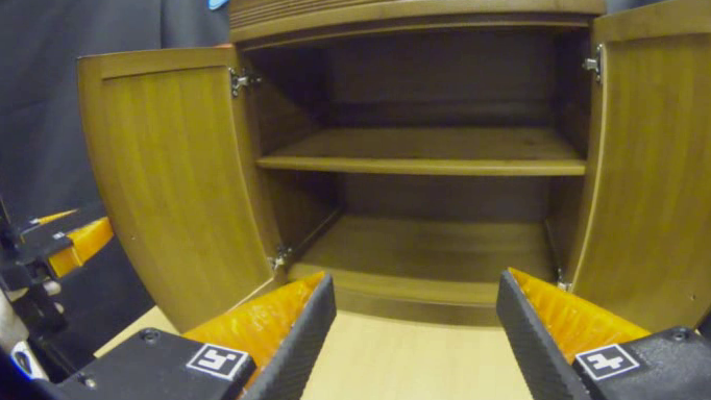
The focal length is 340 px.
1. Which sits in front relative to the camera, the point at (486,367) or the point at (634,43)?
point at (634,43)
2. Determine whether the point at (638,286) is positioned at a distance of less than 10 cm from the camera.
No.
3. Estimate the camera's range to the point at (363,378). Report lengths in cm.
50.0
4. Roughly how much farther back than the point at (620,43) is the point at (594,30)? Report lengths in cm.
4.3
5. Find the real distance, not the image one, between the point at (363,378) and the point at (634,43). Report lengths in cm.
65.3
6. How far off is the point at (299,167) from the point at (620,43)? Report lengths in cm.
49.7
